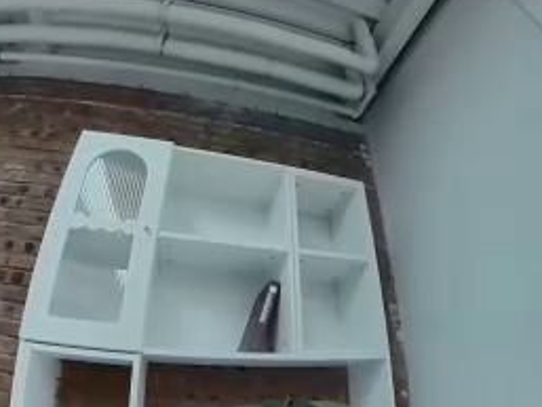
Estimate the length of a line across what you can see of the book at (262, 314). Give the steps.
Real size ~ 22.9 cm
Endpoints: (256, 353), (268, 281)
Apparent size = sqrt((268 - 256)**2 + (353 - 281)**2) = 73 px
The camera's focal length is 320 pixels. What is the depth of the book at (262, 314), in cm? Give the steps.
Distance from the camera = focal length * real size / apparent size = 320 * 22.9 / 73 = 100.4 cm
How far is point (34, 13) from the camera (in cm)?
110.1
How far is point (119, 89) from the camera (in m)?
1.441
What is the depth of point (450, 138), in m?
1.197
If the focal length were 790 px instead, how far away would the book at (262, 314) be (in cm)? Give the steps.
Distance from the camera = focal length * real size / apparent size = 790 * 22.9 / 73 = 247.8 cm
